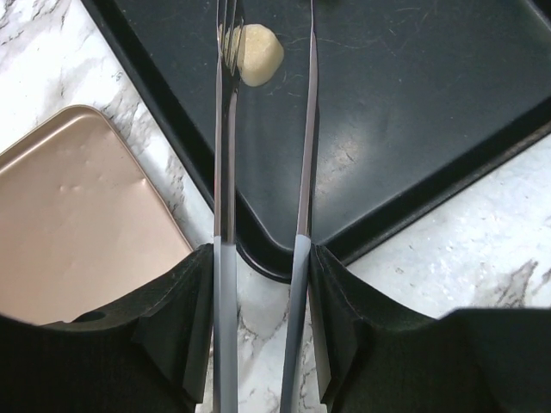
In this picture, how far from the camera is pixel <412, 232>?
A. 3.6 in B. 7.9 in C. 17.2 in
B.
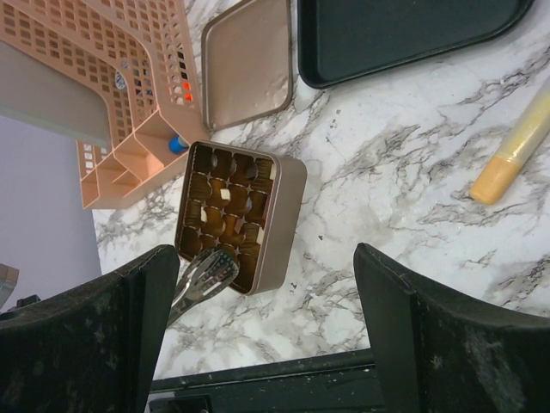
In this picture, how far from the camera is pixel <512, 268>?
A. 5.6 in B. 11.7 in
B.
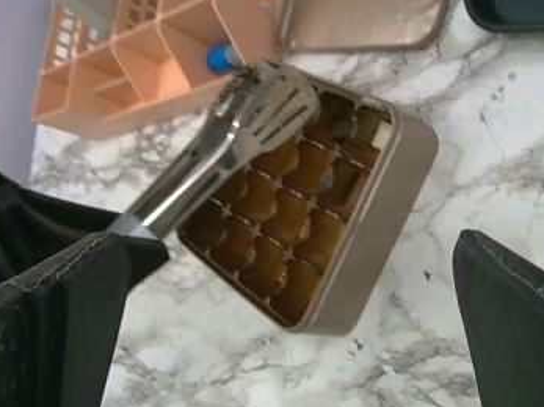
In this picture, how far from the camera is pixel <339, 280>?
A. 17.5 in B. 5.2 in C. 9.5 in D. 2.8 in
A.
